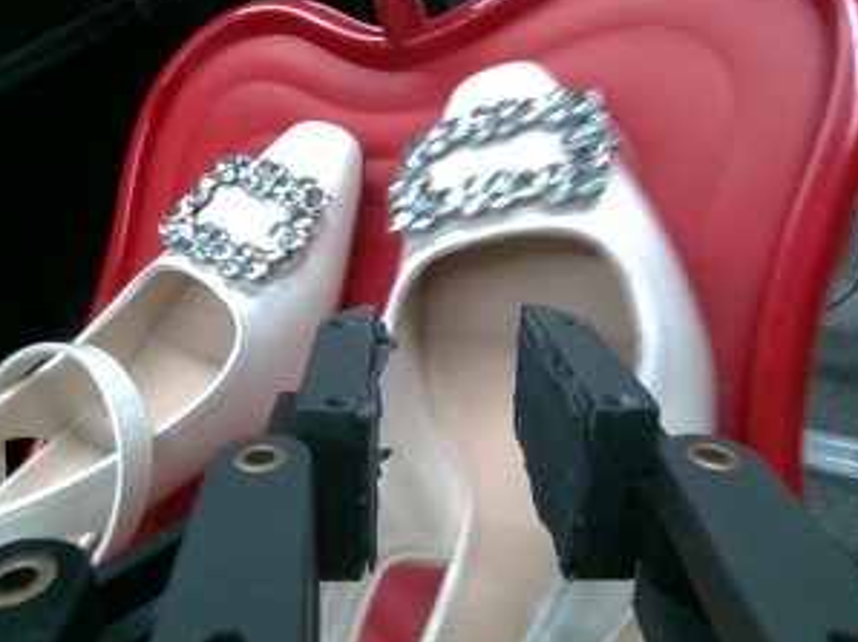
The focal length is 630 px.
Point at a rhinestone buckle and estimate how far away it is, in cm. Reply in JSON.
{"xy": [249, 260], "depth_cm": 18.8}
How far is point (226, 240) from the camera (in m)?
0.194
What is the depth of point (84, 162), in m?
1.077
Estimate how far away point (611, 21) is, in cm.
19.6
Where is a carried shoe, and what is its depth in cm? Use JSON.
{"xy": [191, 352], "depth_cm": 22.6}
